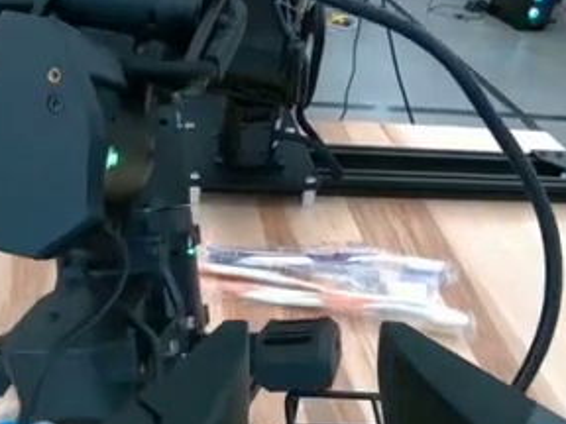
> which is nearer, the point at [266, 132] or the point at [109, 258]
The point at [109, 258]
> depth from camera for the point at [168, 81]
25.6 centimeters
> How far off is the point at [508, 301] from whoever took this picture?
51.9 centimeters
